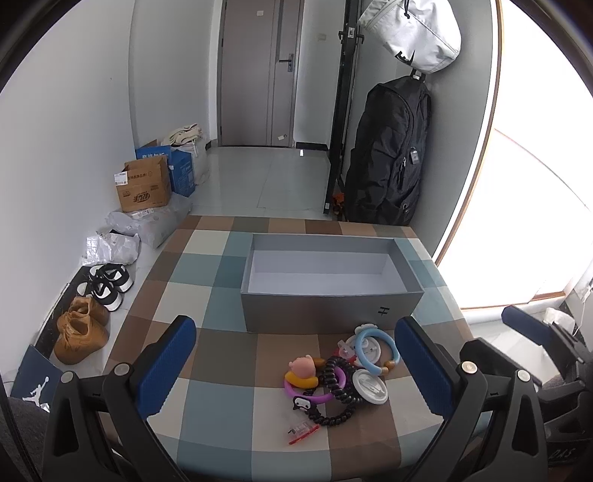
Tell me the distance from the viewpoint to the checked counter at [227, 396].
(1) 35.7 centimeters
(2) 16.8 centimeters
(2)
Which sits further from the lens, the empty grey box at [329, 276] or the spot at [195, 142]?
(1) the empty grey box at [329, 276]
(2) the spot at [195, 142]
(2)
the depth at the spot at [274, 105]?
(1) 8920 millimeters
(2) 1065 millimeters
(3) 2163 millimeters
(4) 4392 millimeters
(3)
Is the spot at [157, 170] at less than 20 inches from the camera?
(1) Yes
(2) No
(2)
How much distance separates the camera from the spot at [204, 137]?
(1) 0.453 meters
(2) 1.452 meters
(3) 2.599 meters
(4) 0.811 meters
(2)
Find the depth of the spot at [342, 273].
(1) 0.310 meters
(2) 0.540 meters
(1)
